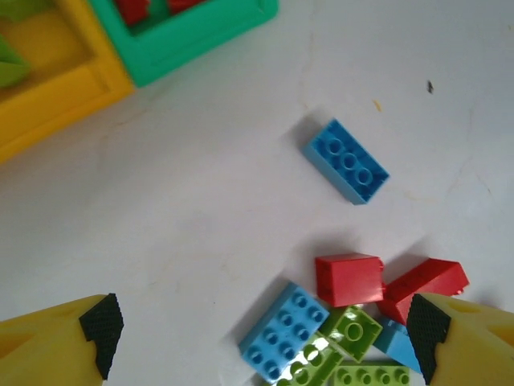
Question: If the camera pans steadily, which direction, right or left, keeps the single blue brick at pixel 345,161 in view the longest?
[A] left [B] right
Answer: B

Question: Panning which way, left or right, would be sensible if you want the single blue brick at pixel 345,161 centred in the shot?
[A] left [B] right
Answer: B

